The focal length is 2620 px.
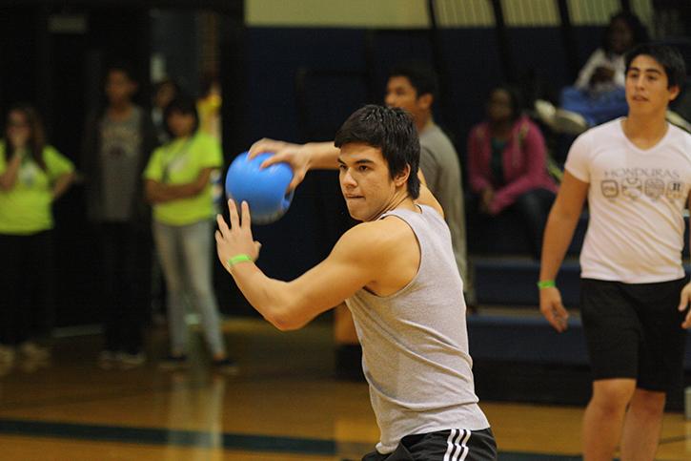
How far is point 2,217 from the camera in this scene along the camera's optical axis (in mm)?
19234

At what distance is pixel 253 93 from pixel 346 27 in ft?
3.48

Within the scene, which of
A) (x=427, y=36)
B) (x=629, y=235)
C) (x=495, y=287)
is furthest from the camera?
(x=427, y=36)

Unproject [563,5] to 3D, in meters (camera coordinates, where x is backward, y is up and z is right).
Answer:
(-20.34, 1.75, 1.69)

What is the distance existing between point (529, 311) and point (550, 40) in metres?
5.31

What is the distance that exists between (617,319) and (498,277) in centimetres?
757

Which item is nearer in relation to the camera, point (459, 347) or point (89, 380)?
point (459, 347)

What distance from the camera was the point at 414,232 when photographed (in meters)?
6.97

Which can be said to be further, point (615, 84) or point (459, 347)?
point (615, 84)

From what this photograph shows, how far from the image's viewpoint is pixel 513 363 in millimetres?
16250

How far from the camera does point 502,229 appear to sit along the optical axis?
18.7m

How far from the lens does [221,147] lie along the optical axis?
2489 centimetres

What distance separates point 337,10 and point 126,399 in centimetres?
786

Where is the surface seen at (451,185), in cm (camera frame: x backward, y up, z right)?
(-1223, 21, 49)

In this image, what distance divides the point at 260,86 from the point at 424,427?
55.2ft

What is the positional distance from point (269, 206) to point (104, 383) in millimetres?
10327

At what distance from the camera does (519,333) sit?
16.3m

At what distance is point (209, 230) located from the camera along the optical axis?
18453 millimetres

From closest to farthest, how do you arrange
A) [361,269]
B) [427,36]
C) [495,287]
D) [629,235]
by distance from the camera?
[361,269]
[629,235]
[495,287]
[427,36]

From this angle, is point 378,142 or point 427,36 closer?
point 378,142

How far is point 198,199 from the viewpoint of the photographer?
18.2 metres

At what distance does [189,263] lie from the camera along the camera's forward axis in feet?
59.5

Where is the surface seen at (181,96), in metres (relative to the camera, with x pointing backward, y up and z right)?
(-18.30, 0.93, -1.14)
